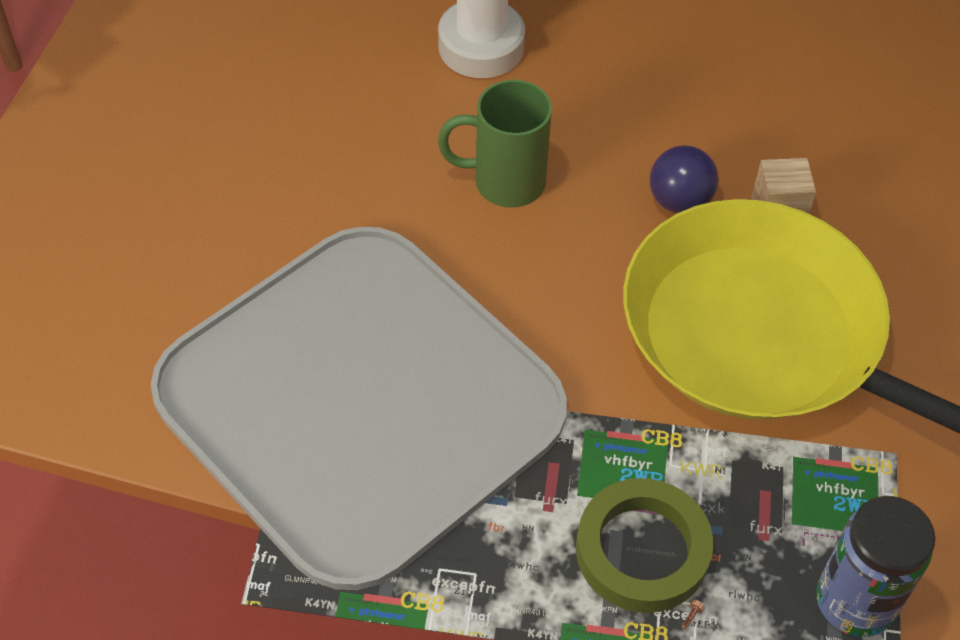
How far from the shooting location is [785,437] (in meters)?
1.309

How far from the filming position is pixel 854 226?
4.741 feet

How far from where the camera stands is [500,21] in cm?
151.4

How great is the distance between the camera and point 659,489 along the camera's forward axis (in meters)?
1.249

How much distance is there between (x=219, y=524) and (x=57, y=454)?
734mm

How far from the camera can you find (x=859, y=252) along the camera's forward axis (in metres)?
1.370

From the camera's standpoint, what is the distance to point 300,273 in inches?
55.00

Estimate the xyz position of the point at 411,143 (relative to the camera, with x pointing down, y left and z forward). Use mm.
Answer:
(-179, 69, 1497)

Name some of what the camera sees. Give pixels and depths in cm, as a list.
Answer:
- bolt (695,609): 120.6 cm

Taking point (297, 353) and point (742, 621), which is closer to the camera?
point (742, 621)

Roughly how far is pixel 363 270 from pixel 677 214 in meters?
0.301

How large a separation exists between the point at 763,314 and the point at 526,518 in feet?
1.013

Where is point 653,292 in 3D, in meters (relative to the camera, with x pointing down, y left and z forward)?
(-0.026, -0.163, 1.389)

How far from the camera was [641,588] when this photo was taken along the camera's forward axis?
1.198 meters

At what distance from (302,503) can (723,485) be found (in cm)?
36.3

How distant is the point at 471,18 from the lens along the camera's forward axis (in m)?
1.503

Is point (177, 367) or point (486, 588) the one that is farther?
point (177, 367)

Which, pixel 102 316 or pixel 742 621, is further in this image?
pixel 102 316
